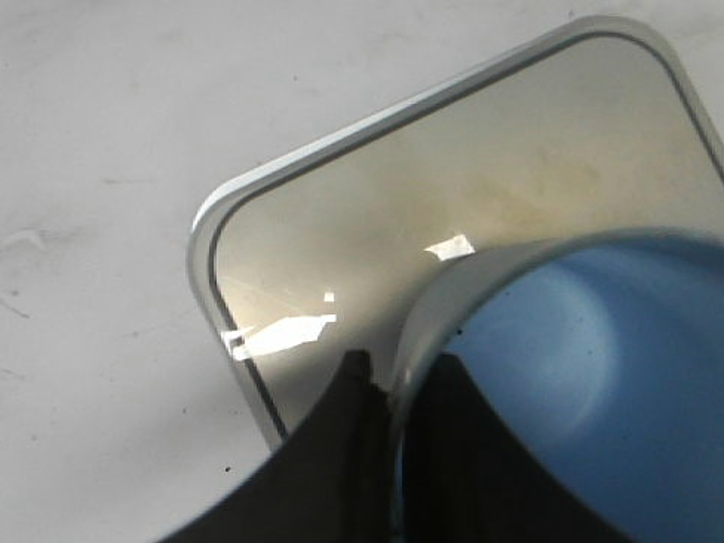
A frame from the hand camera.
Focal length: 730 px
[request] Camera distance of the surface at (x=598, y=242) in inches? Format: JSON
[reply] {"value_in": 6.7}
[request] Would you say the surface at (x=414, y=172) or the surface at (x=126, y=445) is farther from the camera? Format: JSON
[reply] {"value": "surface at (x=126, y=445)"}
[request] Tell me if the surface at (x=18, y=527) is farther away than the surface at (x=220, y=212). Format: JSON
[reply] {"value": true}
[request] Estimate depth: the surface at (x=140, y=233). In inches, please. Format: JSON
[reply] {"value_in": 9.0}
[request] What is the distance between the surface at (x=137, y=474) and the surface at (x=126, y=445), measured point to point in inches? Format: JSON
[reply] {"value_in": 0.4}
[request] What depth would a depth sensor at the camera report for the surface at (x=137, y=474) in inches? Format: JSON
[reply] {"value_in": 8.9}
